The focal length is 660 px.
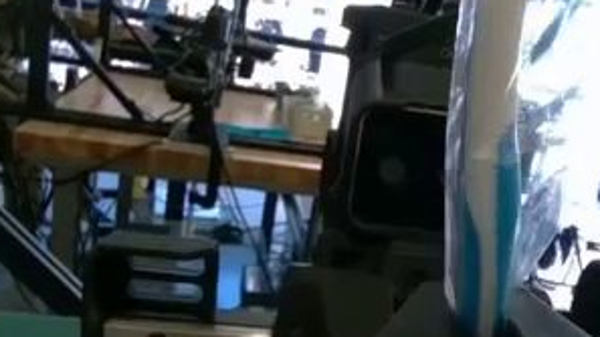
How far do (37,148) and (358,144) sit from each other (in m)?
1.394

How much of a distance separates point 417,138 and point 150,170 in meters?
1.340

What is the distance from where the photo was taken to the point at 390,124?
0.644 feet

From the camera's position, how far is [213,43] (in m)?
1.543

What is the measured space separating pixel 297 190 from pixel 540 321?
4.872 ft

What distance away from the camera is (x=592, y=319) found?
0.619 ft

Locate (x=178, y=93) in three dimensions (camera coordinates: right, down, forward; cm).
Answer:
(-26.2, -16.6, 156.4)

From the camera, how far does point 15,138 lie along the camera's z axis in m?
1.476

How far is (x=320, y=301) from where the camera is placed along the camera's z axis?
0.557ft

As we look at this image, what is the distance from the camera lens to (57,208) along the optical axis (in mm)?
1507

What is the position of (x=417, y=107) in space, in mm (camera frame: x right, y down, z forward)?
(35, -18, 195)

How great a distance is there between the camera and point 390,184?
0.202 meters

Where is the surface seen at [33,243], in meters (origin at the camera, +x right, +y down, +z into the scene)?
(-0.180, 0.053, 0.490)

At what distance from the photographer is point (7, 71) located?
166.8 centimetres

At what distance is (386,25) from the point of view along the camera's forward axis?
25.2cm

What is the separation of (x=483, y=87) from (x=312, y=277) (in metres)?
0.101

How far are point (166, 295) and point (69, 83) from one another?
5.517 ft
